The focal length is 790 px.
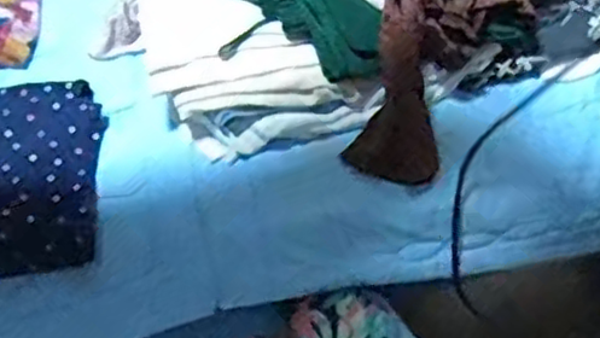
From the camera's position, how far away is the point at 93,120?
26.78 inches

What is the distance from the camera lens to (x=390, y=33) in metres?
0.623

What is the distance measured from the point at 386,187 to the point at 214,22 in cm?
20.8

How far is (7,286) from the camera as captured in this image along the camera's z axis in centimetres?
63.6

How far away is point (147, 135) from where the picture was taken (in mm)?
685

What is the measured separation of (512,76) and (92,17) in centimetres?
39.9

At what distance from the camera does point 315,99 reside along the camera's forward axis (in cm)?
64.0

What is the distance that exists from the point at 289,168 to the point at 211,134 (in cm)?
7.4

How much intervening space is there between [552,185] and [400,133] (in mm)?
131

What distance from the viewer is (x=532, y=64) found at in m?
0.655

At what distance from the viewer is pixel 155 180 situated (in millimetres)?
664

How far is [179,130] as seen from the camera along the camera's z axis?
681mm

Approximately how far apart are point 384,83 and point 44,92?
29.1cm

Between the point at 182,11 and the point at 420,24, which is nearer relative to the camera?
the point at 420,24

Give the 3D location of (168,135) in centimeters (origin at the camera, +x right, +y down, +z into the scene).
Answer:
(-11.1, -2.9, 68.1)

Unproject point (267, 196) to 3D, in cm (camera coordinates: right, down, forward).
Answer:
(-2.6, 2.1, 64.7)

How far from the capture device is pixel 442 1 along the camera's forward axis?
0.611 metres

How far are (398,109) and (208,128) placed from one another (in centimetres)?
16.1

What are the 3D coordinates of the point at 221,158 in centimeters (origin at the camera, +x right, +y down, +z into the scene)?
(-6.4, -0.9, 65.6)
